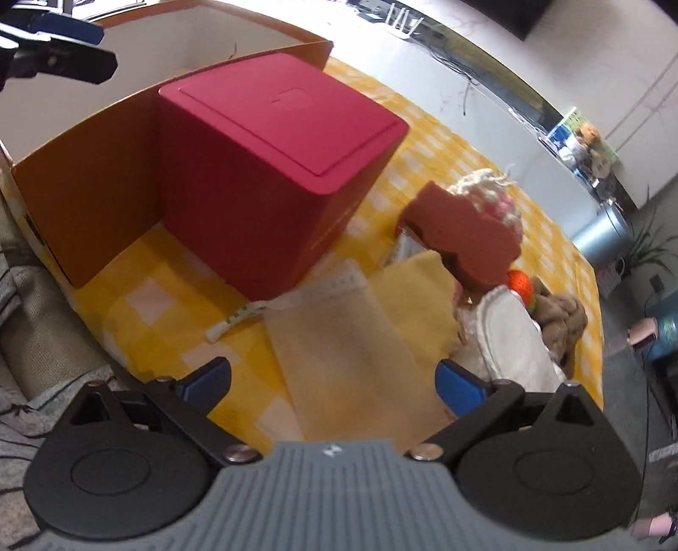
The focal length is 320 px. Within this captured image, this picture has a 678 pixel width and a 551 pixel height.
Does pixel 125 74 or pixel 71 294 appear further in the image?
pixel 125 74

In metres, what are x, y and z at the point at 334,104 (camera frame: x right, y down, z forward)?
(0.000, -0.111, 0.173)

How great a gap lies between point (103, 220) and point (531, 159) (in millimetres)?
1719

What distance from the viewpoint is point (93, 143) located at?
0.119 meters

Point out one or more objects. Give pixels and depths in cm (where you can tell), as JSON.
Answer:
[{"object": "brown sponge", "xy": [462, 237], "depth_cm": 27.6}, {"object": "beige cloth", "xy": [352, 352], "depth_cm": 21.6}, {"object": "brown knotted toy", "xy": [559, 318]}, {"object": "white strip", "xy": [288, 305], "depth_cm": 22.0}, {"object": "orange ball", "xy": [519, 284]}, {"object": "yellow cloth", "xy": [415, 297], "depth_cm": 23.5}]

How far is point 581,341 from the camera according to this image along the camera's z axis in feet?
1.169

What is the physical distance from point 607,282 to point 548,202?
1.886ft

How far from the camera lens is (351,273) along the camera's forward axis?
245 millimetres

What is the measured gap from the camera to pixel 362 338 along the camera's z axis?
0.220m

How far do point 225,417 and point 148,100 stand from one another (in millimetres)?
195

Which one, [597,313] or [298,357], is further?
[597,313]

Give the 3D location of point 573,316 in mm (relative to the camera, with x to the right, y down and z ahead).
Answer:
(277, 36, 290)

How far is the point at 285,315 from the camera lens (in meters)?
0.218

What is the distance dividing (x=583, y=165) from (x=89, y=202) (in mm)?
1934

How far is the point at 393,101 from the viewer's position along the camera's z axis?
46.6cm

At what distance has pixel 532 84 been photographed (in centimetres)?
119.2

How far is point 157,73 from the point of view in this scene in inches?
9.70

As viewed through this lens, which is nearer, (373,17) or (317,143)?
(317,143)
